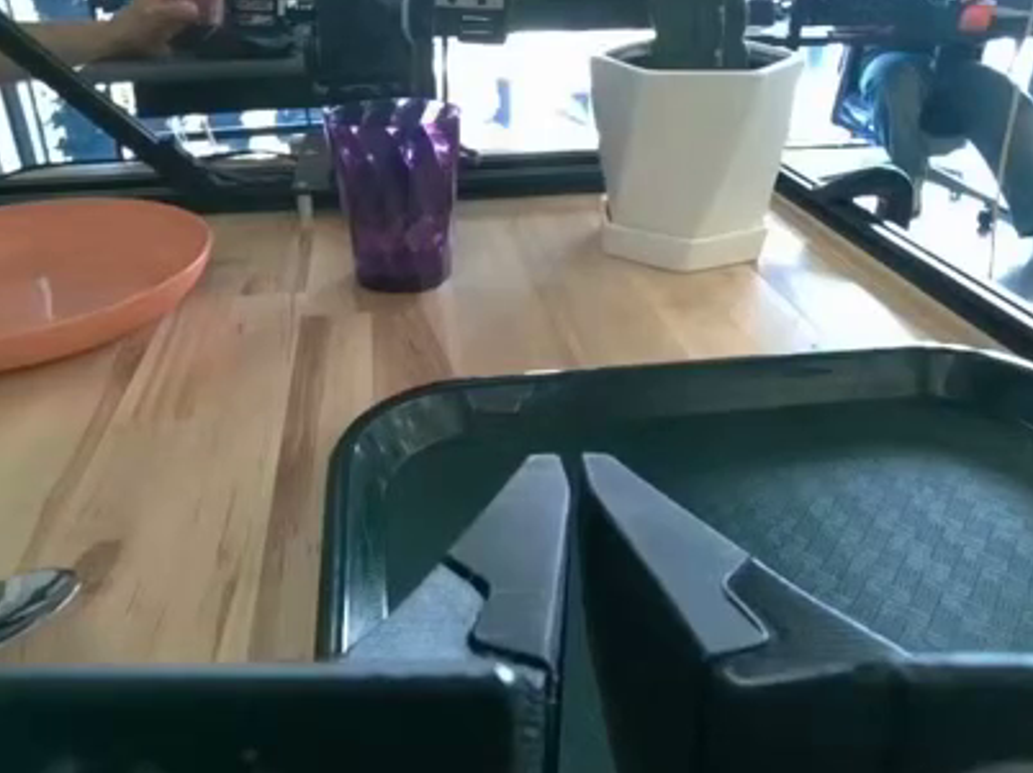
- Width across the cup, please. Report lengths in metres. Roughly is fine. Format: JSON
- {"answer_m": 0.07}
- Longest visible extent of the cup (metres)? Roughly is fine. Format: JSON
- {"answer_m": 0.12}
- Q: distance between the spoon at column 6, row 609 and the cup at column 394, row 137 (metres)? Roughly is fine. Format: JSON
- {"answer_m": 0.33}
